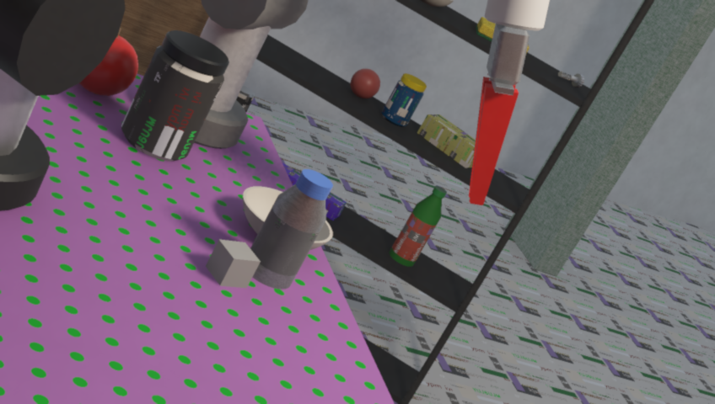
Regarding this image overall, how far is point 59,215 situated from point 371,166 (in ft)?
10.020

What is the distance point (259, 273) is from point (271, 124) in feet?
9.453

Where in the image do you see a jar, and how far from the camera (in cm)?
(174,96), 115.5 cm

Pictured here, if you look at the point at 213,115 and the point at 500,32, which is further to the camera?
the point at 213,115

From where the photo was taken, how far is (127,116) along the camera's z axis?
1187mm

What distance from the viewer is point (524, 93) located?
458.5 centimetres

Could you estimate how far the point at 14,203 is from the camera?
955 millimetres

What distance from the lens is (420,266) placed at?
2.704 meters

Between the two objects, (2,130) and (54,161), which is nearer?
(2,130)

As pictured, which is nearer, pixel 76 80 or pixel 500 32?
pixel 76 80

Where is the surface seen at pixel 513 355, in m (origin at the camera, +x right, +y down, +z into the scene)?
(0.420, 0.415, 3.232)

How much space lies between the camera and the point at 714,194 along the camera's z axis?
5.387 m

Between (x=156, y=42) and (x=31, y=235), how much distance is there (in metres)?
2.120

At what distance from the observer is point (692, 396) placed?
3.596m

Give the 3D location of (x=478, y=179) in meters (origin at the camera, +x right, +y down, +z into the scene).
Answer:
(0.117, -0.022, 1.161)

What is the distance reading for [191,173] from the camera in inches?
47.09

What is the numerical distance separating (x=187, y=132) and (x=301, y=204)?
0.198 metres

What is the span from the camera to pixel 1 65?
2.935 ft
